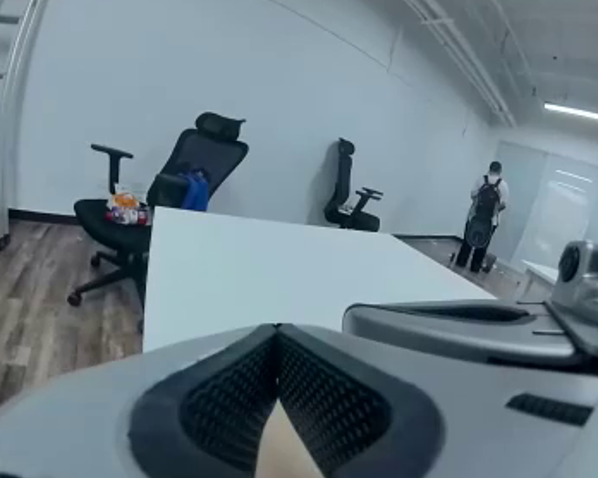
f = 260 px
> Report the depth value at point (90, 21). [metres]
About 1.01 meters.
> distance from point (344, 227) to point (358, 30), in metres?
About 2.05 meters.
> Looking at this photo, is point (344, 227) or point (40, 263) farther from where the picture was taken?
Point (344, 227).
